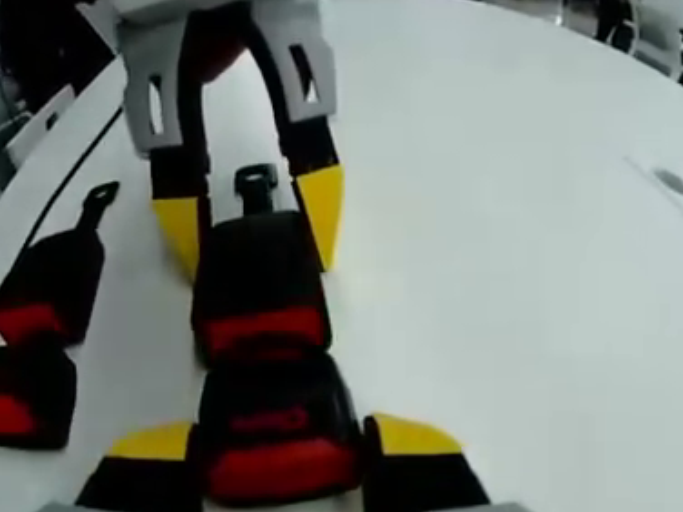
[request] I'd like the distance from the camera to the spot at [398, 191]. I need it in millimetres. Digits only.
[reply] 234
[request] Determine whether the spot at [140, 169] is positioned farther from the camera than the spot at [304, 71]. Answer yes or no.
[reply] Yes.
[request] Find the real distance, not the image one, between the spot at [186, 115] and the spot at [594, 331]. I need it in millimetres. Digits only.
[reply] 213
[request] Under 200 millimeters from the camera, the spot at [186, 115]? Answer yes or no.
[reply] Yes.
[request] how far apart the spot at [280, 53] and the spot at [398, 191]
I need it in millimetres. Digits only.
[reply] 117
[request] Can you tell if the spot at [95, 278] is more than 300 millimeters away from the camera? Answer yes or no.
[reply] No.
